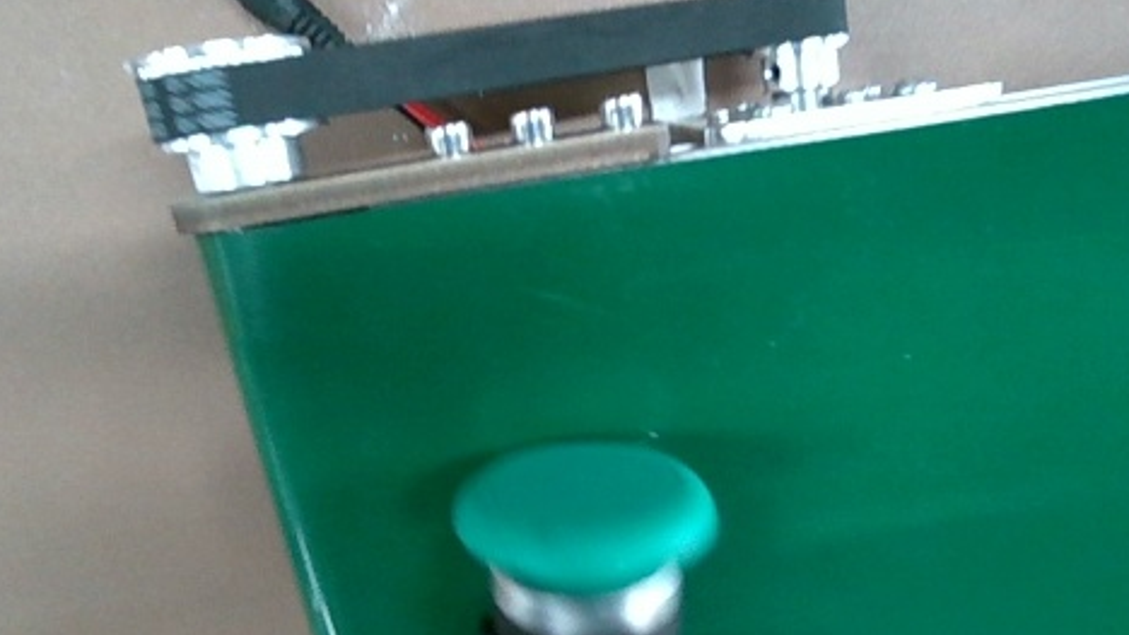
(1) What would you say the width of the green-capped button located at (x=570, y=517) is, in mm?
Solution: 41
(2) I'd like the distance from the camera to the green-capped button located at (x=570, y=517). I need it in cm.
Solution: 14.3
